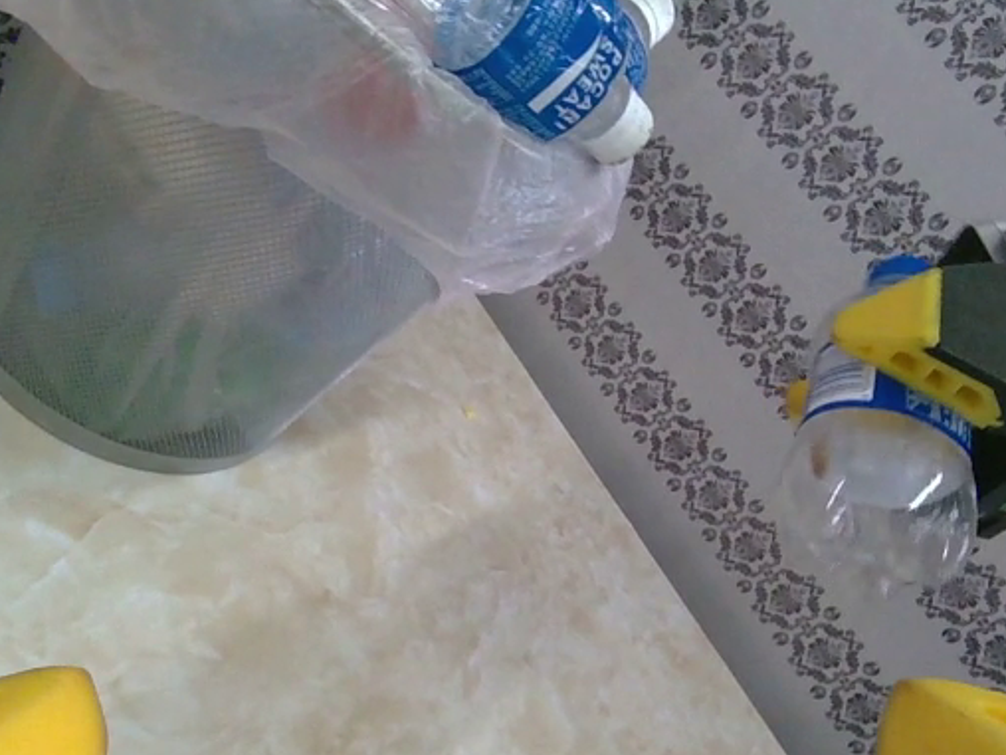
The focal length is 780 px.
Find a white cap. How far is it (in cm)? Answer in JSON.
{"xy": [626, 135], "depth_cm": 30.8}
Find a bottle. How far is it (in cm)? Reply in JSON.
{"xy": [878, 490], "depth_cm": 26.2}
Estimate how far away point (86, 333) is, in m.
0.360
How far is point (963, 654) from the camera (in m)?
0.674
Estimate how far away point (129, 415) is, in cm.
39.0
